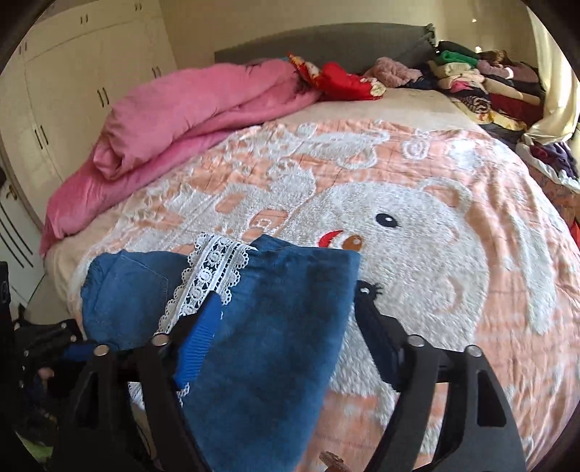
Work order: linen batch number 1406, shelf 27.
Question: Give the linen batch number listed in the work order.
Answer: The linen batch number is 1406.

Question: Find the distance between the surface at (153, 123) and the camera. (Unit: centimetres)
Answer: Measured from the camera, the surface at (153, 123) is 43.5 cm away.

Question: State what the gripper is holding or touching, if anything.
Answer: The gripper on the left appears to be touching the dark blue fabric with white lace trim.

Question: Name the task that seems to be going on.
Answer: Handling or folding clothes on a bed

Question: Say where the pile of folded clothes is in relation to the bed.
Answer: The pile of folded clothes is at the far right corner of the bed, near the headboard.

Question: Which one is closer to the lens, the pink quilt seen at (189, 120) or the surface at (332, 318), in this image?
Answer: Between the pink quilt seen at (189, 120) and the surface at (332, 318), the one closer to the camera is the surface at (332, 318).

